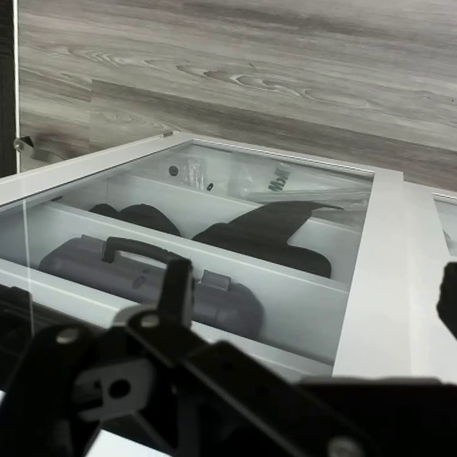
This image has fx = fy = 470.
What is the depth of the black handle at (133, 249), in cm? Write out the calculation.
Actual size ≈ 10.0 cm
Endpoints: (104, 249), (168, 250)
Size in the image = sqrt((168 - 104)^2 + (250 - 249)^2) = 64 px
Distance = focal length * actual size / size in the image = 470 * 10.0 / 64 = 73.4 cm
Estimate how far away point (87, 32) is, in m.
1.449
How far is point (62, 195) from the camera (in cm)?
81.0
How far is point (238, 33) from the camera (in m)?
1.304
